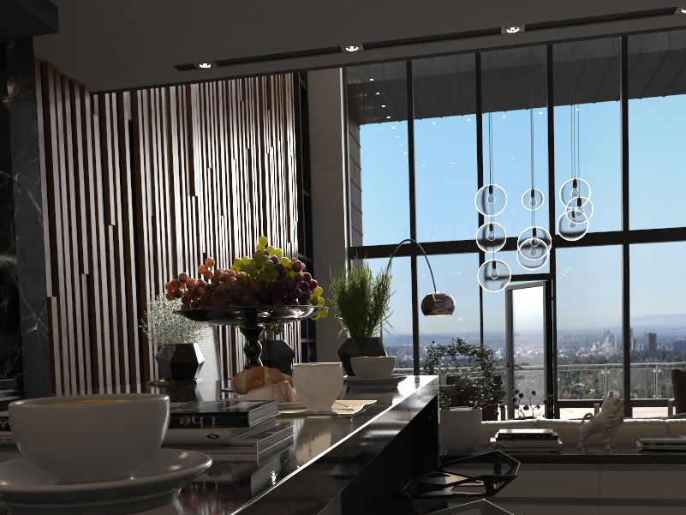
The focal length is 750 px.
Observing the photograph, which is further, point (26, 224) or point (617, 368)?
point (617, 368)

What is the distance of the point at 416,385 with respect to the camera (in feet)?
5.64

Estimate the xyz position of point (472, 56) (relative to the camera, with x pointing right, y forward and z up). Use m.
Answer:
(1.62, 10.02, 2.47)

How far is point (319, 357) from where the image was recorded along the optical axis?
382 inches

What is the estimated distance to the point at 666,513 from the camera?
10.9ft

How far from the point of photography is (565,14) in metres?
3.49

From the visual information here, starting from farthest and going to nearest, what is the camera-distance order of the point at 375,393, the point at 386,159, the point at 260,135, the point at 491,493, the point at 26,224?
the point at 386,159
the point at 260,135
the point at 26,224
the point at 491,493
the point at 375,393

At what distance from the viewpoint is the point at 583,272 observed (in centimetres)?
945

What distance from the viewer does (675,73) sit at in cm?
952

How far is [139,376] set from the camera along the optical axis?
4376 millimetres

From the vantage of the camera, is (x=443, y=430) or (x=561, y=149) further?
(x=561, y=149)

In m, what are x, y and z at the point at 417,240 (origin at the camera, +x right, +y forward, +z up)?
(0.96, 9.90, 0.20)

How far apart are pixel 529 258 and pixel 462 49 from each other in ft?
7.04

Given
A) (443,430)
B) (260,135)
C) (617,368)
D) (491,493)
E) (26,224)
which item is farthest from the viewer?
(617,368)

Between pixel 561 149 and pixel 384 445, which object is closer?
pixel 384 445

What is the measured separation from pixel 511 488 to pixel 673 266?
6.68 m

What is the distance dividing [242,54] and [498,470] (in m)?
2.65

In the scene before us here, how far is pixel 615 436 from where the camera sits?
12.5 feet

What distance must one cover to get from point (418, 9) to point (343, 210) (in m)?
6.48

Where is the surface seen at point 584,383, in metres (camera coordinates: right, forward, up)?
(3.02, 9.30, -1.57)

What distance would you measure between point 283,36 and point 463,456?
83.2 inches

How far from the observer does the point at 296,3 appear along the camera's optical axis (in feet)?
10.8

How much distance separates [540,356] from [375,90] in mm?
4029
